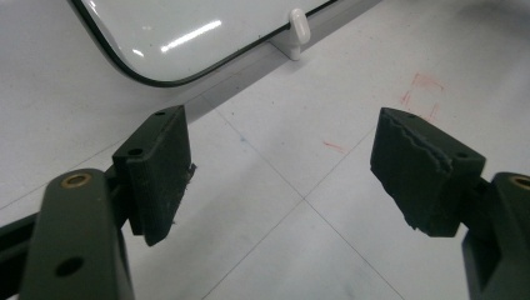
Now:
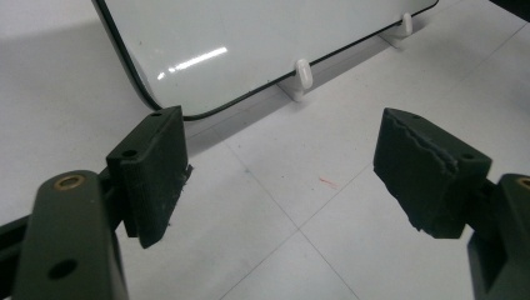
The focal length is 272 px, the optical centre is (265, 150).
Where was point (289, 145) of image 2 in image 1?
[288, 109]
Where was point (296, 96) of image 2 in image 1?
[293, 54]
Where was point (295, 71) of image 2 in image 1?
[290, 24]
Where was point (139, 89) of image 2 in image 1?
[107, 52]
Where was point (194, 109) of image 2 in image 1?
[176, 73]
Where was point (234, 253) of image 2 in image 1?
[234, 229]
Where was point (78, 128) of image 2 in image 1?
[50, 105]
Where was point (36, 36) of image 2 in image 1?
out of view
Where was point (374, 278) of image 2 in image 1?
[389, 245]
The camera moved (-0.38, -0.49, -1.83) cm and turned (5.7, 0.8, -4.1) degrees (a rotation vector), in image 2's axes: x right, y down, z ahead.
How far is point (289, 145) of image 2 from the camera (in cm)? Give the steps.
Same point in image 1: (288, 109)
Lens distortion: small
Without the rotation = (288, 109) rotated by (-5.7, -0.8, 4.1) degrees = (286, 138)
Disparity in y = 138 − 145 = -7 px, too small to triangulate
Depth by eye ≈ 20.4 cm
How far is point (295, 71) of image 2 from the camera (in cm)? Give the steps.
Same point in image 1: (290, 24)
Lens distortion: small
Without the rotation = (290, 24) rotated by (-5.7, -0.8, 4.1) degrees = (293, 57)
Disparity in y = 57 − 71 = -14 px
Pixels from centre = 57 − 150 = -93 px
Depth = (focal length × move down − pixels from centre × move ahead) ÷ disparity = (272 × (-0.49) − (-93) × (-1.83)) ÷ (-14) = (-133.28 − 170.19) ÷ (-14) = -303.47 ÷ (-14) = 21.7 cm
